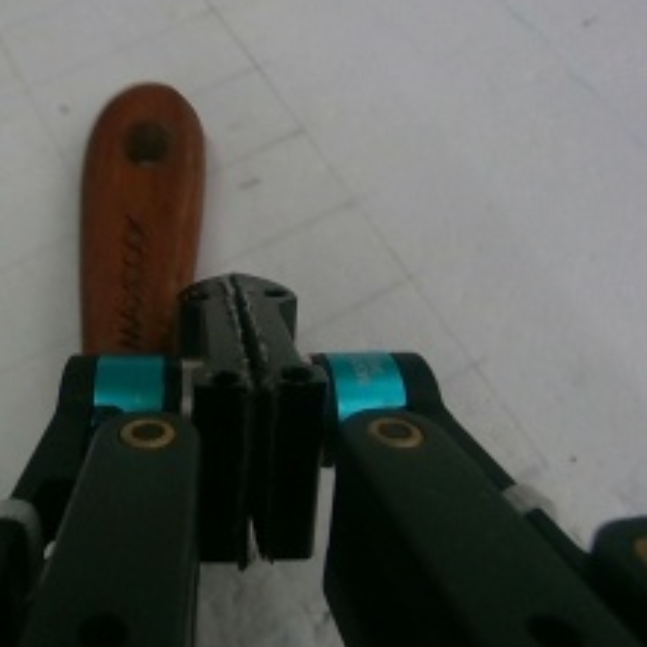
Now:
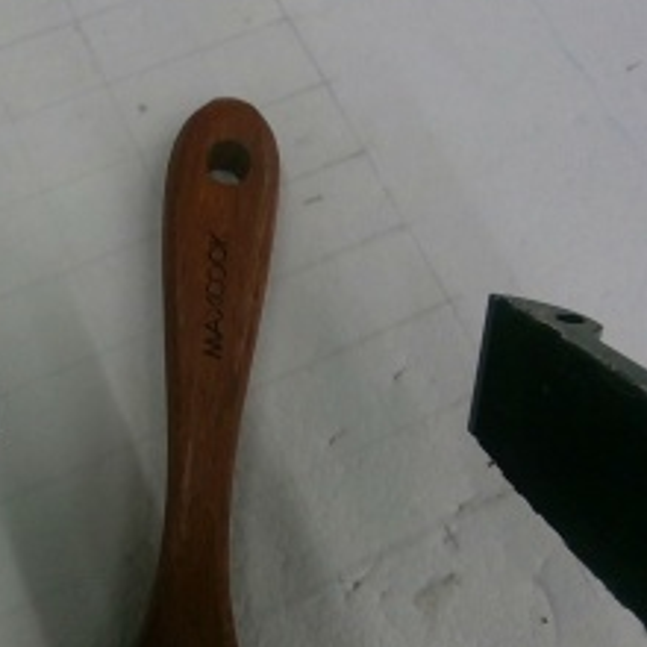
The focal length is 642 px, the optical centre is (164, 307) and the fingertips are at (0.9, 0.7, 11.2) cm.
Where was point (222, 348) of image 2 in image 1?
[140, 337]
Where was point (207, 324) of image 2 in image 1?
[123, 313]
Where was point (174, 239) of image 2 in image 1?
[88, 227]
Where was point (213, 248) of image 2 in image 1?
[128, 231]
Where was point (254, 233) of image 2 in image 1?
[175, 213]
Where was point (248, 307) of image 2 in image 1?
[171, 291]
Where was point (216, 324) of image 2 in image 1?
[133, 312]
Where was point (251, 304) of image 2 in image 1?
[174, 288]
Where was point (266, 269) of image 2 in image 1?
[193, 253]
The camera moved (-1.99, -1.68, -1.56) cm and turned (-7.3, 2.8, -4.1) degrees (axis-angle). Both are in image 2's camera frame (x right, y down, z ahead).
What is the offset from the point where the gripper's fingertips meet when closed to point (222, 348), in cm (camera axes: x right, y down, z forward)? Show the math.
In image 1: (140, 337)
Lens distortion: small
With the camera's turn undone = (140, 337) rotated by (7.3, -2.8, 4.1) degrees = (109, 252)
Shift in x = 109 - 222 = -113 px
Pixels from centre = 109 - 164 = -55 px
Depth = (focal length × move right - pixels from centre × move ahead) / shift = (642 × (-1.99) - (-55) × (-1.56)) / (-113) = (-1277.58 - 85.8) / (-113) = -1363.38 / (-113) = 12.1 cm
Right of the camera = (x - centre x) × depth / focal length = (222 - 164) × 12.1 / 642 = 1.1 cm
Down from the camera = (y - centre y) × depth / focal length = (348 - 307) × 12.1 / 642 = 0.8 cm
Offset = (right, down, depth) - fingertips = (1.1, 0.8, 12.1) - (0.9, 0.7, 11.2) = (0.2, 0.1, 0.9) cm
Would closing now pinch that exact spot? maybe
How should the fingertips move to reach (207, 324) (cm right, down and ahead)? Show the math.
In image 1: (123, 313)
Lens distortion: small
With the camera's turn undone = (123, 313) rotated by (7.3, -2.8, 4.1) degrees = (94, 227)
Shift in x = 94 - 207 = -113 px
Pixels from centre = 94 - 164 = -70 px
Depth = (focal length × move right - pixels from centre × move ahead) / shift = (642 × (-1.99) - (-70) × (-1.56)) / (-113) = (-1277.58 - 109.2) / (-113) = -1386.78 / (-113) = 12.3 cm
Right of the camera = (x - centre x) × depth / focal length = (207 - 164) × 12.3 / 642 = 0.8 cm
Down from the camera = (y - centre y) × depth / focal length = (324 - 307) × 12.3 / 642 = 0.3 cm
Offset = (right, down, depth) - fingertips = (0.8, 0.3, 12.3) - (0.9, 0.7, 11.2) = (-0.1, -0.4, 1.1) cm
Would closing now pinch that exact spot? maybe
